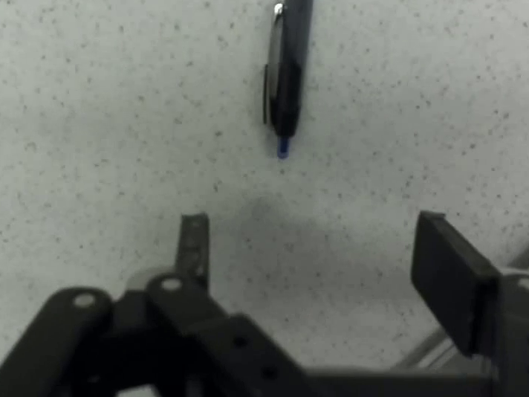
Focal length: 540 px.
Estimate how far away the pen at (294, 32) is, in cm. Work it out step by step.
True span ≈ 1.4 cm
Opposite edges: (271, 29), (309, 34)
Span in pixels = √((309 - 271)² + (34 - 29)²) = 38 px
Distance = focal length × true span / span in pixels = 540 × 1.4 / 38 = 19.9 cm
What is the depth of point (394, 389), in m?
0.092
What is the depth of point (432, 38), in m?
0.201
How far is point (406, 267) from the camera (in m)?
0.244
